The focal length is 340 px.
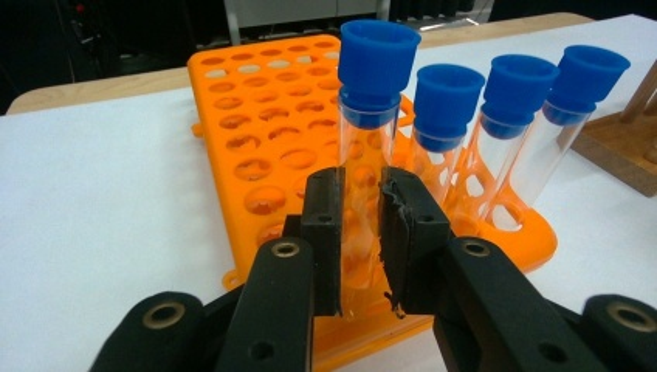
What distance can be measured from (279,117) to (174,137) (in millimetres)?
111

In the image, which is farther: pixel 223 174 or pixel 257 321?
pixel 223 174

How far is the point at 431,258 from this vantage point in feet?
0.25

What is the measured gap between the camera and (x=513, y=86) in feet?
0.28

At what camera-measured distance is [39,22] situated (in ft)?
3.31

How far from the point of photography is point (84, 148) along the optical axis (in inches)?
9.96

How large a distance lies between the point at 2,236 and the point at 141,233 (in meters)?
0.08

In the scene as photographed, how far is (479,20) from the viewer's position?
231.0 cm

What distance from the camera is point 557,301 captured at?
165 mm

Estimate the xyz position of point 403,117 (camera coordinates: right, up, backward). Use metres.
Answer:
(0.044, 0.041, -0.198)

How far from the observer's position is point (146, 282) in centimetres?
17.1

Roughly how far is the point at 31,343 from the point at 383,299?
0.16m

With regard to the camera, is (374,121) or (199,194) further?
(199,194)

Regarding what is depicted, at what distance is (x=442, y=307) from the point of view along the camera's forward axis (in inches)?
3.00

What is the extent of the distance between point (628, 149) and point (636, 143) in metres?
0.01

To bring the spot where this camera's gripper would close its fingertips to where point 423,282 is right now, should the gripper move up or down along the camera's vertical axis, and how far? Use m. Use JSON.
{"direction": "down", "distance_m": 0.021}

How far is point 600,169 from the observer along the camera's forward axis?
0.24 m

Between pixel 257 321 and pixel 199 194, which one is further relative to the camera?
pixel 199 194

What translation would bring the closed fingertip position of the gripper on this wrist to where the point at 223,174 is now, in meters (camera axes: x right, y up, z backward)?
(-0.059, 0.008, -0.047)

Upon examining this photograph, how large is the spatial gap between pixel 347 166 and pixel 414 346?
111 mm

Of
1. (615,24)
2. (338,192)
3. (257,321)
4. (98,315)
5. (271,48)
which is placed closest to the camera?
(257,321)

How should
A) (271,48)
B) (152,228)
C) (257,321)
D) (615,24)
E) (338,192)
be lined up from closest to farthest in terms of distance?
(257,321), (338,192), (152,228), (271,48), (615,24)

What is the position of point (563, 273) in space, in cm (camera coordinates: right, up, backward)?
(12.4, -4.6, -17.6)

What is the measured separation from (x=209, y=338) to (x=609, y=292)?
0.643ft

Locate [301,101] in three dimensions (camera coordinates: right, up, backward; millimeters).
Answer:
(-17, 53, -209)

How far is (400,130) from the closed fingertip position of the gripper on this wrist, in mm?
92

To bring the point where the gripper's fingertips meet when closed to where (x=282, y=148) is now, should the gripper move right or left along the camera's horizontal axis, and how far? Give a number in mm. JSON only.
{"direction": "left", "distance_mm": 34}
